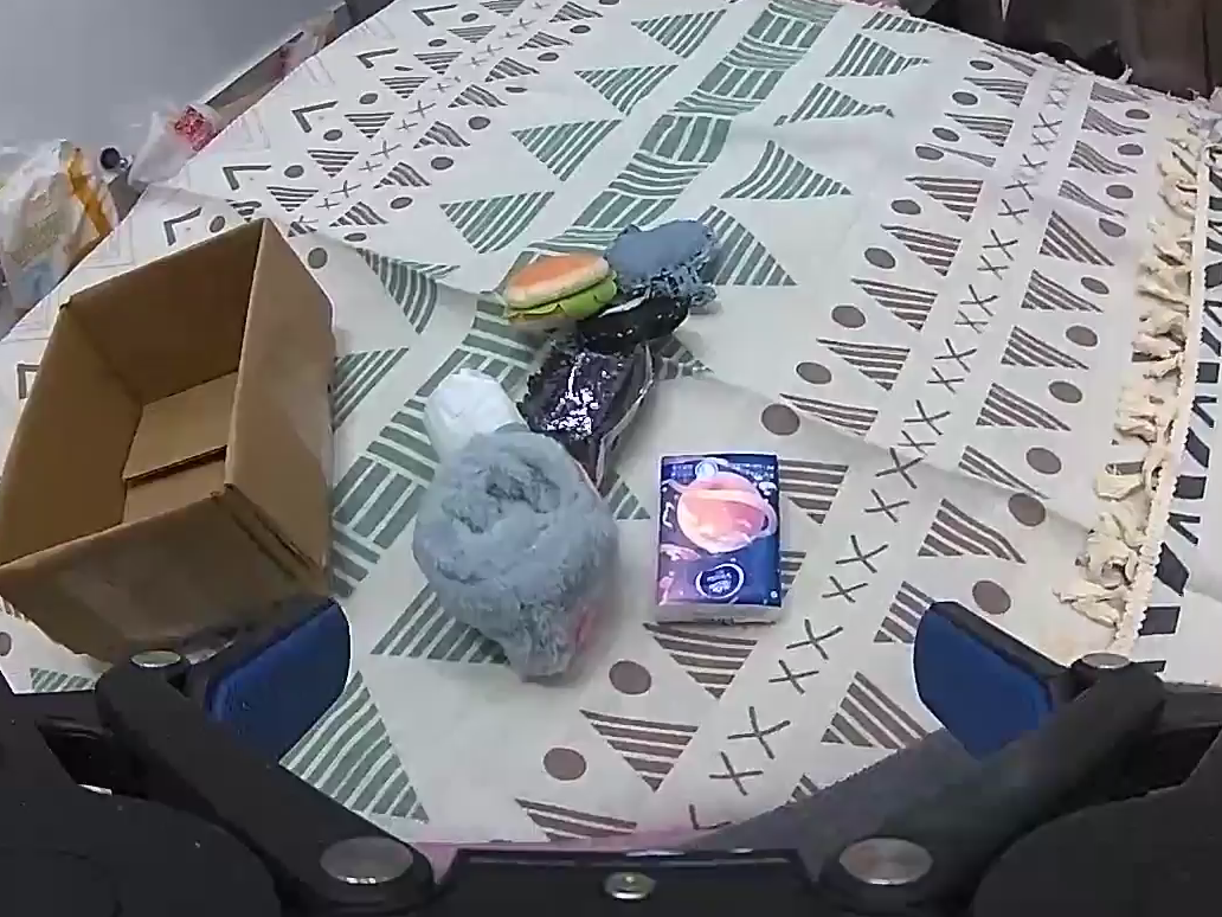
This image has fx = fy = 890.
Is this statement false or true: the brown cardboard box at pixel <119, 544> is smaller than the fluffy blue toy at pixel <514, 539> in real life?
false
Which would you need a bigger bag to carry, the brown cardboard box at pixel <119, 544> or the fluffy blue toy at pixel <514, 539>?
the brown cardboard box
